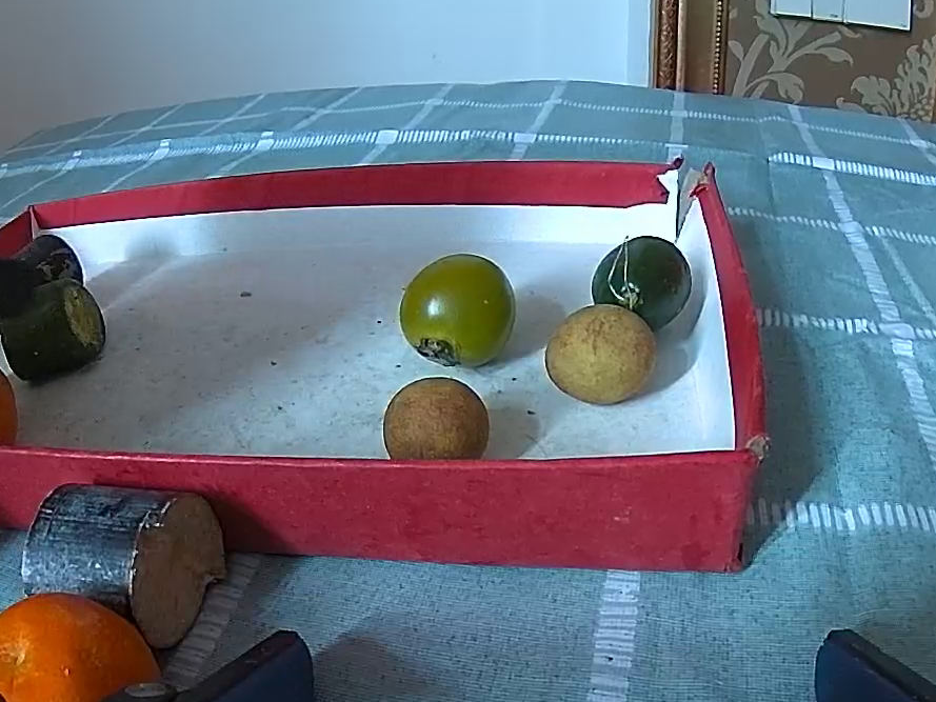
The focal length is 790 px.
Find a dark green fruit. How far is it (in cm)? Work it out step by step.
Location: (642, 282)
Edges: (601, 259), (689, 298)
Size in pixels = √((689 − 601)² + (298 − 259)²) = 96 px
True size ≈ 3.0 cm
Depth = focal length × true size ÷ size in pixels = 790 × 3.0 ÷ 96 = 24.7 cm
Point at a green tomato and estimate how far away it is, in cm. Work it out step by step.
Location: (458, 311)
Edges: (399, 311), (515, 311)
Size in pixels = 515 − 399 = 116 px
True size ≈ 3.5 cm
Depth = focal length × true size ÷ size in pixels = 790 × 3.5 ÷ 116 = 23.8 cm
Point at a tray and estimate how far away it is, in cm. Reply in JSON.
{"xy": [384, 505], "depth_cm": 16.4}
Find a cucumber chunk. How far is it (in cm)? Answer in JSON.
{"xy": [53, 329], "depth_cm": 22.9}
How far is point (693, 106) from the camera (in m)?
0.53
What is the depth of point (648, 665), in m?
0.16
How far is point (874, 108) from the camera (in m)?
0.81
